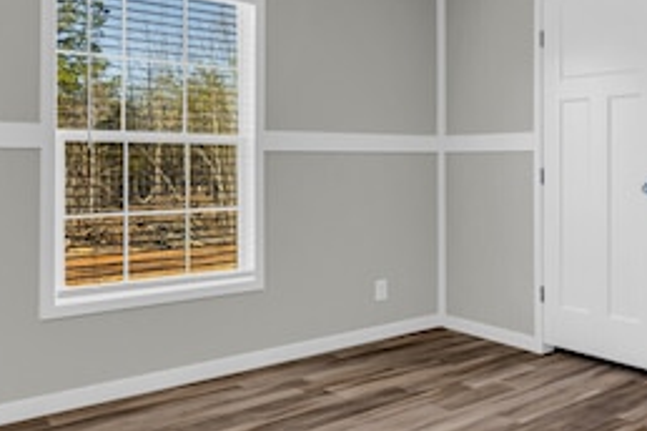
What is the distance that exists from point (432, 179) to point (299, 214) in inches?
40.6

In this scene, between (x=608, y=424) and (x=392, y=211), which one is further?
(x=392, y=211)

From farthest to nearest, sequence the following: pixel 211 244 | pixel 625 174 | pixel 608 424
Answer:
1. pixel 211 244
2. pixel 625 174
3. pixel 608 424

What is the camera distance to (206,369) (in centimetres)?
402

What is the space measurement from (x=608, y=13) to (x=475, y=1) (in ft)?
3.61

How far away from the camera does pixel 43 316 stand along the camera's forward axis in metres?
3.59

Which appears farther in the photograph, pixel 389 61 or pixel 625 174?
pixel 389 61

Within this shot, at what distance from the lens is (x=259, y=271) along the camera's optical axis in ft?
13.6

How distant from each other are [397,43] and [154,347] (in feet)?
7.60

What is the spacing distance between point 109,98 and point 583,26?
255 centimetres

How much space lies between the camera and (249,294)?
13.5 feet

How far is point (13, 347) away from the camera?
11.6 feet

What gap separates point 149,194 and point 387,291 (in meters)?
1.60

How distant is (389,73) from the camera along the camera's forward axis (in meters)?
4.51

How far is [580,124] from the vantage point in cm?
376

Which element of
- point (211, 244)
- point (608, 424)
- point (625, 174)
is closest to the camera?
point (608, 424)

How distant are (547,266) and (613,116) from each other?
1015mm

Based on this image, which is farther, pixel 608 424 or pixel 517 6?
pixel 517 6

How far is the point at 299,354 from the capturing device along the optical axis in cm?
431

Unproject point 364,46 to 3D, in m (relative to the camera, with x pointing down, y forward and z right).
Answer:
(-1.09, 4.40, 0.29)

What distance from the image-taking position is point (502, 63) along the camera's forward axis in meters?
4.25

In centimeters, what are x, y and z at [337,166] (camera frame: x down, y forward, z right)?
(-31, 437, 12)

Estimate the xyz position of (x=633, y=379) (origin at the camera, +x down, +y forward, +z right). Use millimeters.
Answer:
(876, 3471, 1645)
